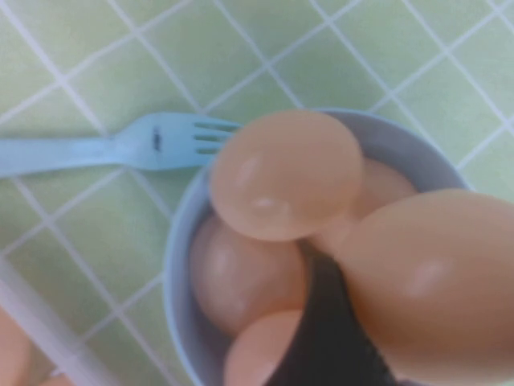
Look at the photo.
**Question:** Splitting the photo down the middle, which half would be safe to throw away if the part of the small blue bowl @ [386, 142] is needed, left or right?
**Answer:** Left

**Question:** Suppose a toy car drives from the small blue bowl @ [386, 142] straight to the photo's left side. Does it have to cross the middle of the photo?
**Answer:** Yes

